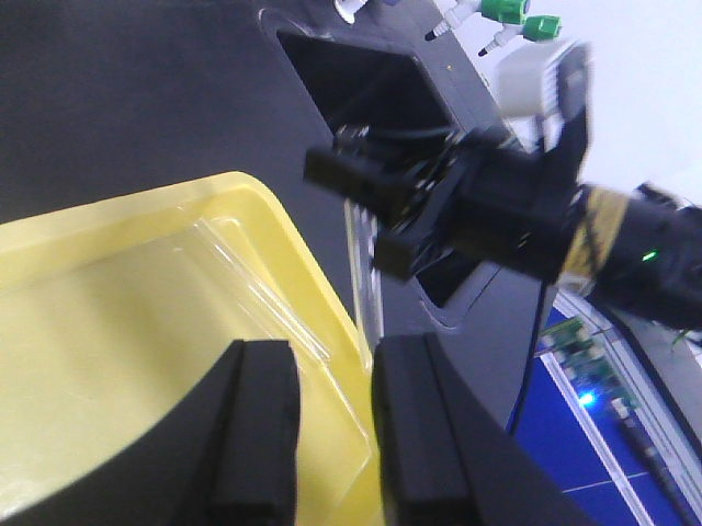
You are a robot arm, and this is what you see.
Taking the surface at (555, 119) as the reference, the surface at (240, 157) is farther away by 24.6cm.
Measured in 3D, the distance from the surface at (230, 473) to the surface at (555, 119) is 22.2cm.
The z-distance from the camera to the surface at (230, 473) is 7.6cm.
